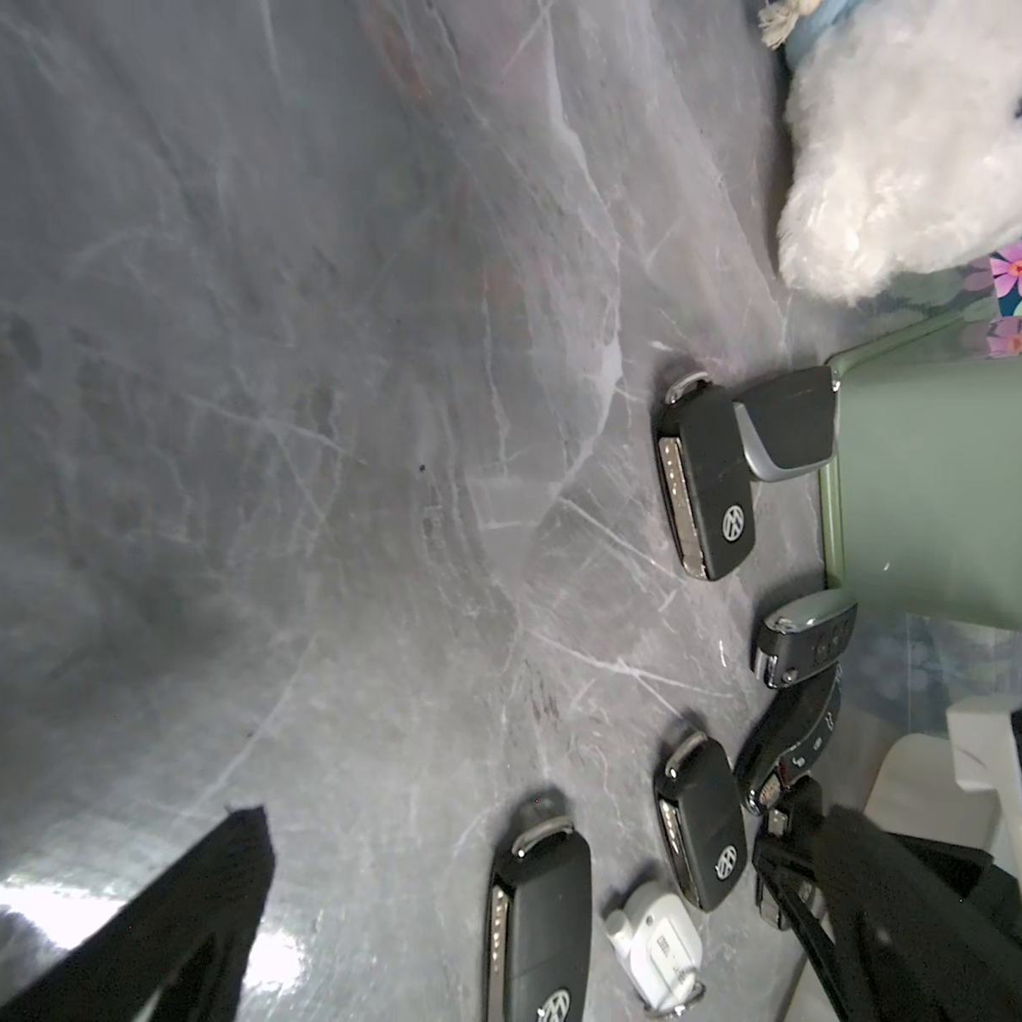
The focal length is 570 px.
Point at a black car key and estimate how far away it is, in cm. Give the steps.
Pixel: (698, 806)
Edge pixels: (685, 740), (718, 903)
Span in pixels = sqrt((718 - 685)^2 + (903 - 740)^2) = 166 px
Actual span ≈ 6.5 cm
Depth = focal length * actual span / span in pixels = 570 * 6.5 / 166 = 22.3 cm
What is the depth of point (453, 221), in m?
0.14
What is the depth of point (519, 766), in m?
0.17
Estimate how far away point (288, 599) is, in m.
0.13
